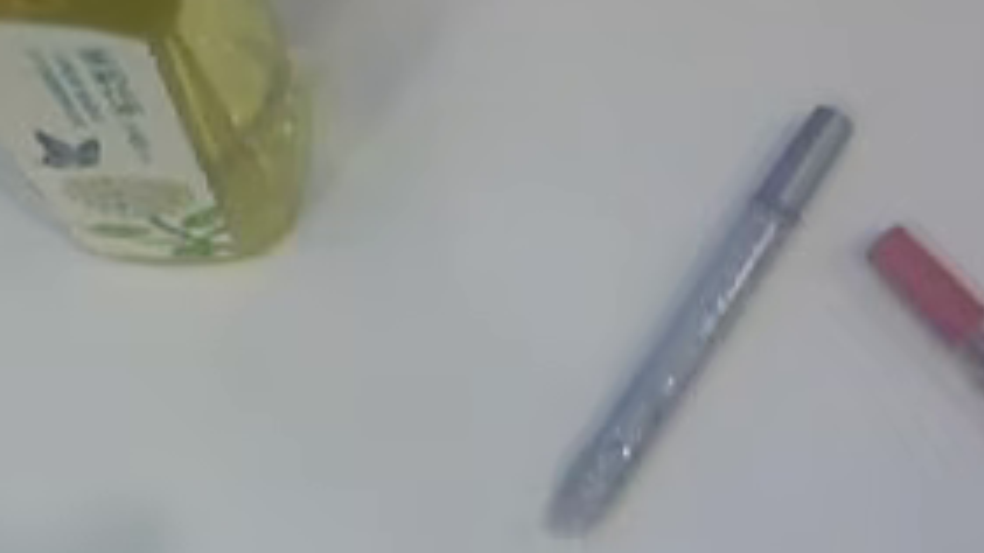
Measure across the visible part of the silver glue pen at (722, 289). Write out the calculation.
Physical span ≈ 13.0 cm
Endpoints: (558, 534), (841, 113)
Span in pixels = √((841 − 558)² + (534 − 113)²) = 507 px
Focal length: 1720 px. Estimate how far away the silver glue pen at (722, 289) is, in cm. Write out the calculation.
Distance from the camera = focal length × physical span ÷ span in pixels = 1720 × 13.0 ÷ 507 = 44.1 cm
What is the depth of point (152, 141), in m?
0.365
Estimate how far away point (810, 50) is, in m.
0.453
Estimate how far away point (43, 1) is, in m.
0.312
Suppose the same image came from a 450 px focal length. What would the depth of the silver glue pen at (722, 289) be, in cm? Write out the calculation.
Distance from the camera = focal length × physical span ÷ span in pixels = 450 × 13.0 ÷ 507 = 11.5 cm
